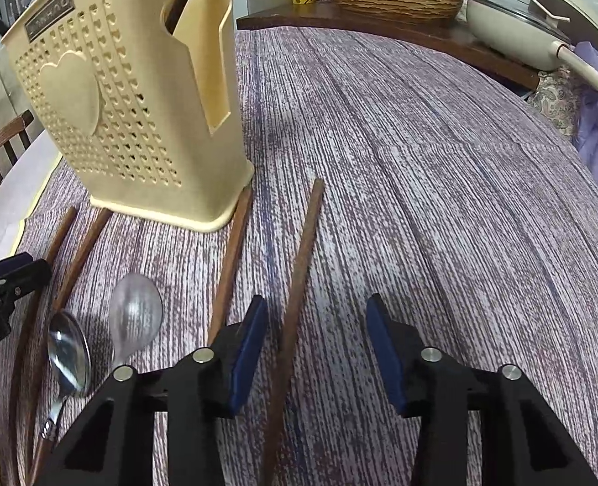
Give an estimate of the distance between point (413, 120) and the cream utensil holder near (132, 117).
~21.8 cm
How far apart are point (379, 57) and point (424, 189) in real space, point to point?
~26.9 cm
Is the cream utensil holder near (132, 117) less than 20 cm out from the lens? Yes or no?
Yes
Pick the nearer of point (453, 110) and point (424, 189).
Point (424, 189)
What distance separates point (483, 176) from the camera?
~17.5 cm
